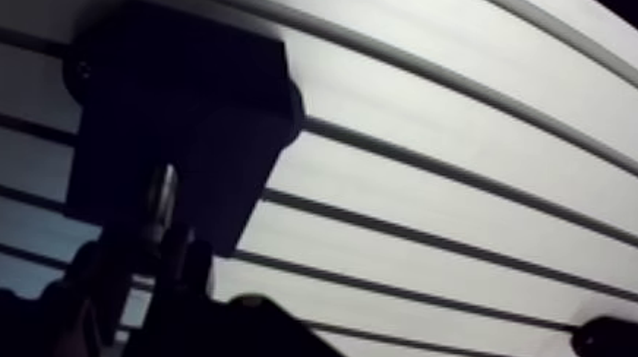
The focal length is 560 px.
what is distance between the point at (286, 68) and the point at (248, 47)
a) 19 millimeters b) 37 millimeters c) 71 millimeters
a) 19 millimeters

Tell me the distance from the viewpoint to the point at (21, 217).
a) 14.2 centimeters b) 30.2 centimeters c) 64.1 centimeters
b) 30.2 centimeters

